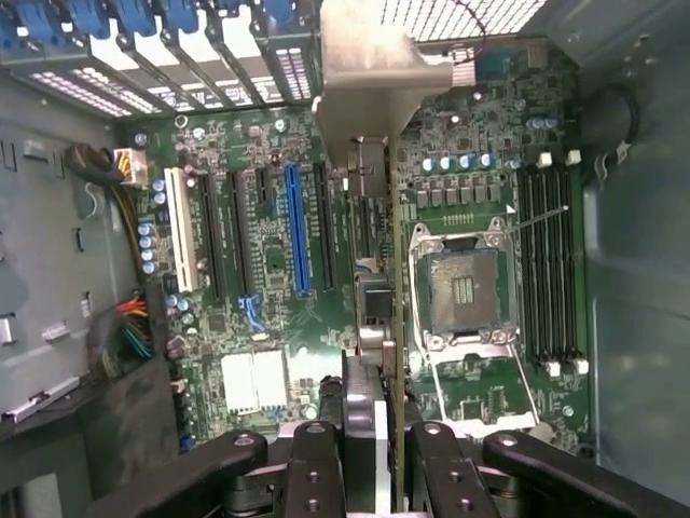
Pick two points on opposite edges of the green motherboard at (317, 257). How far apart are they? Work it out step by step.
Physical size ≈ 31.2 cm
Edge pixels: (149, 265), (581, 247)
Size in the image = √((581 − 149)² + (265 − 247)²) = 432 px
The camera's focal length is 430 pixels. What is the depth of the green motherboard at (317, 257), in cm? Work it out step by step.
Depth = focal length × physical size / size in the image = 430 × 31.2 / 432 = 31.1 cm
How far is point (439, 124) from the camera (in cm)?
30.0
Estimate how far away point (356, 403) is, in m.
0.117
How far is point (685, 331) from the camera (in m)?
0.219
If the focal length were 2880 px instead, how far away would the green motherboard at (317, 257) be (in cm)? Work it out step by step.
Depth = focal length × physical size / size in the image = 2880 × 31.2 / 432 = 208.0 cm
